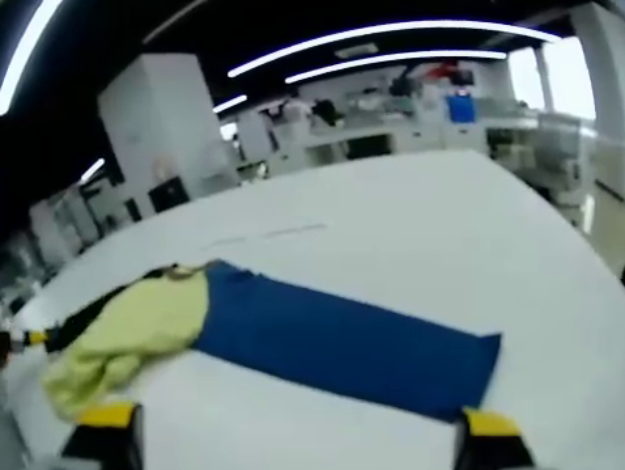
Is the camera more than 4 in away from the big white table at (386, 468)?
Yes.

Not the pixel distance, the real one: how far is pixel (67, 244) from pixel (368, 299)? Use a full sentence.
In the real scene, pixel (67, 244) and pixel (368, 299) are separated by 240.9 in, point to point.

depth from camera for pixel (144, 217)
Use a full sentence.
The camera sees pixel (144, 217) at a depth of 113.6 in.

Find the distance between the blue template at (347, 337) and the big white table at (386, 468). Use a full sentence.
Measured point to point, the blue template at (347, 337) and the big white table at (386, 468) are 5.1 in apart.

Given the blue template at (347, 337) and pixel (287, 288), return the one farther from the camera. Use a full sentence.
Of the blue template at (347, 337) and pixel (287, 288), the one with the larger depth is pixel (287, 288).

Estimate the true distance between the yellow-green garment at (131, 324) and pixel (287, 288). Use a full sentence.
Measured point to point, the yellow-green garment at (131, 324) and pixel (287, 288) are 10.0 in apart.

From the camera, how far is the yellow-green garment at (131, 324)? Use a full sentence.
Looking through the camera, the yellow-green garment at (131, 324) is about 13.3 in away.

